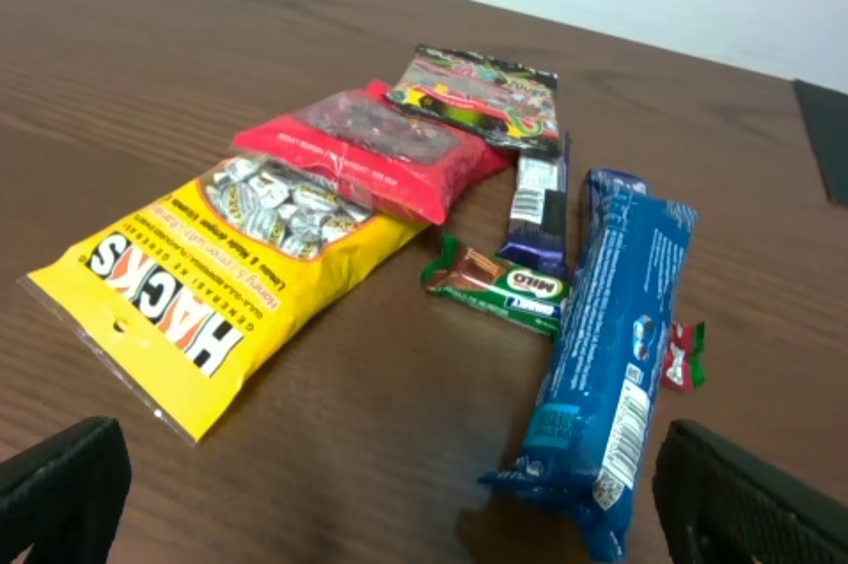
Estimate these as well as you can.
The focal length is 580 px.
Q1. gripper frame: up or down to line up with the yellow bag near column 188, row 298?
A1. In gripper coordinates, the vertical direction toward the yellow bag near column 188, row 298 is down.

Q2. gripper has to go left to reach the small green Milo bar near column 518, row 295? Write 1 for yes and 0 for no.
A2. 0

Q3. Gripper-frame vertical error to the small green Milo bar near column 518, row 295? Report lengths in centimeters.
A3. The up/down move of the end effector in its own frame that lines it up with the small green Milo bar near column 518, row 295 is 7.4 centimeters down.

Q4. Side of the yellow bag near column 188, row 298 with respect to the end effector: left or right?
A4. Confirmed: left.

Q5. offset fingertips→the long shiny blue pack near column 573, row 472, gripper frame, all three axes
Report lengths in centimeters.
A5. The long shiny blue pack near column 573, row 472 is 6.5 centimeters to the right, 8.7 centimeters down and 7.4 centimeters forward.

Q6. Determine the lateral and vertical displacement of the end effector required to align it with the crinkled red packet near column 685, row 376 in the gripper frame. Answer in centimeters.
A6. The sideways and vertical offset from the gripper's axis to the crinkled red packet near column 685, row 376 is 14.2 centimeters to the right and 10.4 centimeters down.

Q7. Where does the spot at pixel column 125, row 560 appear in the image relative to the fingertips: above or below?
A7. In the image, the spot at pixel column 125, row 560 is below the fingertips.

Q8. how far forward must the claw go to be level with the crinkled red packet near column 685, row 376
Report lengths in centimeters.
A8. 14.7 centimeters more.

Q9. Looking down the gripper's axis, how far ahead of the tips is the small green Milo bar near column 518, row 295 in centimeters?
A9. Close to 17.2 centimeters.

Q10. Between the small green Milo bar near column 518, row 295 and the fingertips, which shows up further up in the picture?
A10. In the picture, the small green Milo bar near column 518, row 295 appears further up.

